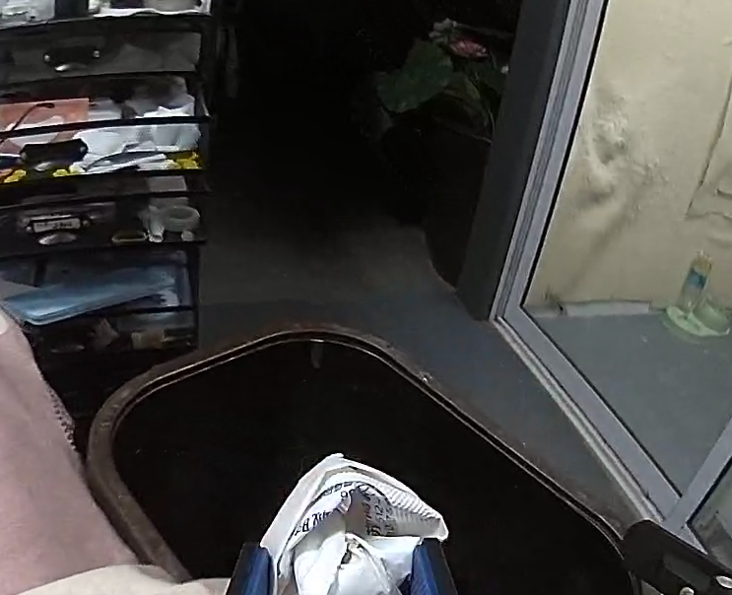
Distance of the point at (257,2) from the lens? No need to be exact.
305 centimetres, roughly.
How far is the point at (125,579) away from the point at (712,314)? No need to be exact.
I get 222 centimetres.
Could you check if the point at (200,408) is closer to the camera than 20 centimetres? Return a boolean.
False
